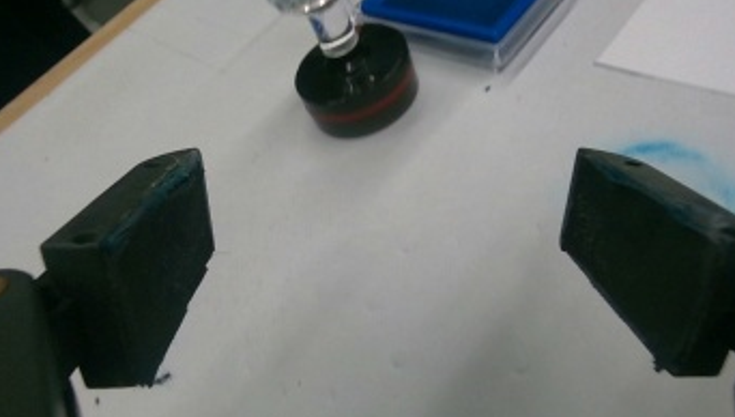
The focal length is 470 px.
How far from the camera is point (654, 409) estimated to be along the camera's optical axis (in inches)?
4.60

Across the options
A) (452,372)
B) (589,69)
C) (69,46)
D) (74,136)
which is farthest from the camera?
(69,46)

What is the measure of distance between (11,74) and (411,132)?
65.25 inches

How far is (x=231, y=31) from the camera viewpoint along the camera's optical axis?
0.306 meters

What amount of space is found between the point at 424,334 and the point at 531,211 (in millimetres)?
55

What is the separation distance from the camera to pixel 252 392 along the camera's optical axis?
156 millimetres

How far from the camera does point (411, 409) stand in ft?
0.446

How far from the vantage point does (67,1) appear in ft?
4.488

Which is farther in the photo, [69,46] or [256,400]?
[69,46]

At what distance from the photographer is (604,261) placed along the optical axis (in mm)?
92

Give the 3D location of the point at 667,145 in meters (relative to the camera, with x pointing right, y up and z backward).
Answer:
(0.100, 0.021, -0.155)

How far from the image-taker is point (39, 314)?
0.060m

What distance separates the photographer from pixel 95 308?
6.8cm

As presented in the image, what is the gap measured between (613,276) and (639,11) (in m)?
0.154

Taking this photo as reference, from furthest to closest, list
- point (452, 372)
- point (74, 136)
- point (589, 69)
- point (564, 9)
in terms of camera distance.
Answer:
point (74, 136), point (564, 9), point (589, 69), point (452, 372)

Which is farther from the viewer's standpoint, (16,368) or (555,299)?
(555,299)

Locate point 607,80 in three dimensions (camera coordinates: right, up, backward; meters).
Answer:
(0.092, 0.049, -0.178)

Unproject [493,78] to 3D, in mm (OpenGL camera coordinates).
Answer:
(54, 55, -199)

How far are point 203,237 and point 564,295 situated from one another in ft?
0.341

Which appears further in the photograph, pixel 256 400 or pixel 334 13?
pixel 334 13

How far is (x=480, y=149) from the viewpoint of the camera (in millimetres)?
181

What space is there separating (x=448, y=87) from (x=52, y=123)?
0.916 ft

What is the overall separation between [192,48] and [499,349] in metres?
0.279
